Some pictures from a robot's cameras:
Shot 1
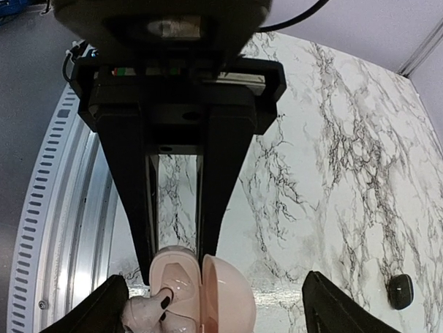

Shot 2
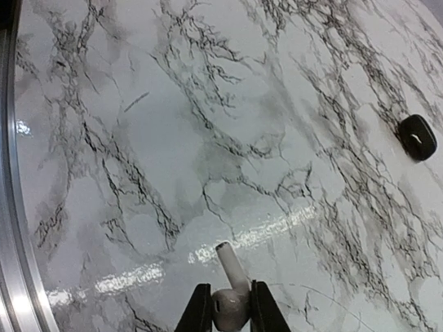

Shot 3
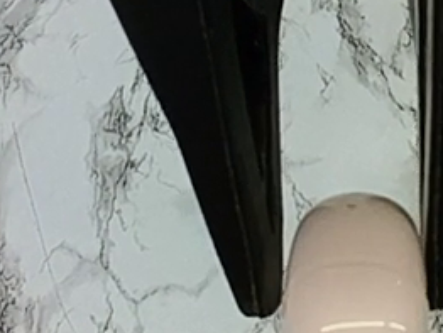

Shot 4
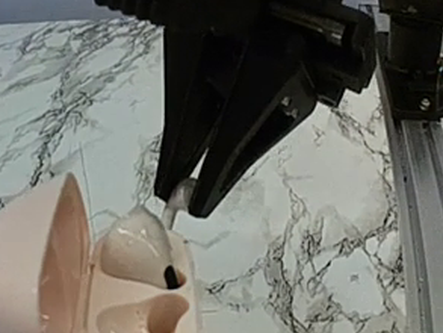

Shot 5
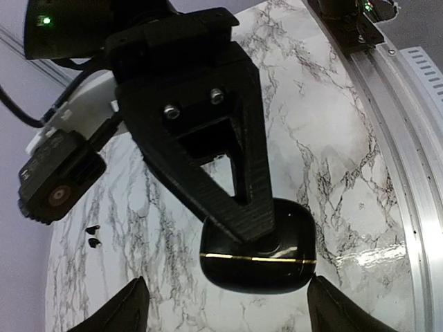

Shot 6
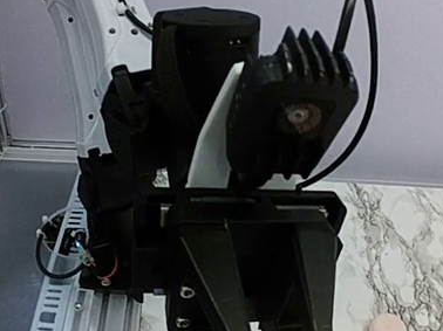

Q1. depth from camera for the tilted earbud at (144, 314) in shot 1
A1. 8 centimeters.

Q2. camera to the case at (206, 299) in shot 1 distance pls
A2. 9 centimeters.

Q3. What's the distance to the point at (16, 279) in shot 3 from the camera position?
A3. 35 centimeters.

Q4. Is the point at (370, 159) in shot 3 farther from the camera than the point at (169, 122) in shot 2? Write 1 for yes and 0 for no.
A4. 1

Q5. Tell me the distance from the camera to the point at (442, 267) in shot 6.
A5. 55 centimeters.

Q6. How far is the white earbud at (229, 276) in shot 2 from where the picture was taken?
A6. 10 centimeters.

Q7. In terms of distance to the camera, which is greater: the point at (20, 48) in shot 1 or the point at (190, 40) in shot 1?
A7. The point at (20, 48) in shot 1.

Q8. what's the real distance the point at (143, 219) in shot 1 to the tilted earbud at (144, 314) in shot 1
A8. 4 centimeters.

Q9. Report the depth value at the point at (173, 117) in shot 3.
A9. 8 centimeters.

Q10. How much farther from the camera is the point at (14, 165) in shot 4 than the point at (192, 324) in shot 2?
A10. 39 centimeters.

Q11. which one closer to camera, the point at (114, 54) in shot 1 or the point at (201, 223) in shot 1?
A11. The point at (114, 54) in shot 1.

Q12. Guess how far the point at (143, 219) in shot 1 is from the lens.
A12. 10 centimeters.

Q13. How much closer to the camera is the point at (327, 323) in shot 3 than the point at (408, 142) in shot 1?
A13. 37 centimeters.

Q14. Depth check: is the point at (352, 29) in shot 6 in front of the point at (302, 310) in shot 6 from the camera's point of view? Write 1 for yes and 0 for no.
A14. 0

